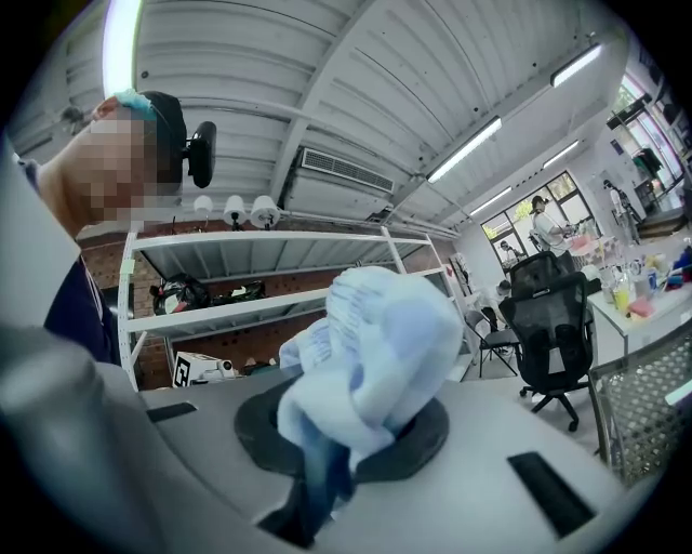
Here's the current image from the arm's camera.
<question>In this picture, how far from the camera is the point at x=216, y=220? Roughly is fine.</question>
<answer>5 feet</answer>
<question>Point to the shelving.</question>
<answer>x=270, y=243</answer>
